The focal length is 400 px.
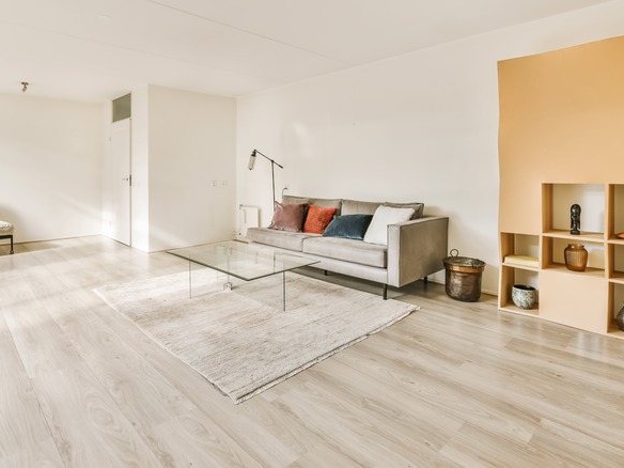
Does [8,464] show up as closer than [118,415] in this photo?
Yes

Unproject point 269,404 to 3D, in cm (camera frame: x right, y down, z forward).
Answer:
(-22, 87, 203)

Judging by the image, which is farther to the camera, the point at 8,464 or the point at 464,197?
the point at 464,197

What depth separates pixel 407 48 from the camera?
14.0 ft

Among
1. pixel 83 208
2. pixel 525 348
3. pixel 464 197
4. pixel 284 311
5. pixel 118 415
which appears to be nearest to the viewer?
pixel 118 415

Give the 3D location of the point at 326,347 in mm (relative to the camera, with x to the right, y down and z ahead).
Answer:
(92, 770, 2696)

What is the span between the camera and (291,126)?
578 cm

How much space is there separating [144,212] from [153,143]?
102cm

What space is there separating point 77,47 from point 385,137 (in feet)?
11.3

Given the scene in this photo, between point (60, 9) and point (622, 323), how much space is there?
493 centimetres

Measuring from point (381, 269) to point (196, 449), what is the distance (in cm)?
245

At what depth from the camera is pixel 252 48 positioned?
4.15 meters

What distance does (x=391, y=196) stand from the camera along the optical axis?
15.3 feet

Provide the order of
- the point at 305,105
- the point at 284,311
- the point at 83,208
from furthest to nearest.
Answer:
1. the point at 83,208
2. the point at 305,105
3. the point at 284,311

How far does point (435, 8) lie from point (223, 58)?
233 centimetres

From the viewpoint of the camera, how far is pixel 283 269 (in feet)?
11.0

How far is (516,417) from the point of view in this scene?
1983 millimetres

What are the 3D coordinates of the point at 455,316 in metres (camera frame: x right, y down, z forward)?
(1.19, 0.69, 3.38)

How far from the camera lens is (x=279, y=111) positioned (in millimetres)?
5938

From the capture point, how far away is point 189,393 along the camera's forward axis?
2090 millimetres

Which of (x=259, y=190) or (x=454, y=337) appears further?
(x=259, y=190)

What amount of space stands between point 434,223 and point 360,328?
4.97 ft

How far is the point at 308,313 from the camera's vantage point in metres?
3.35
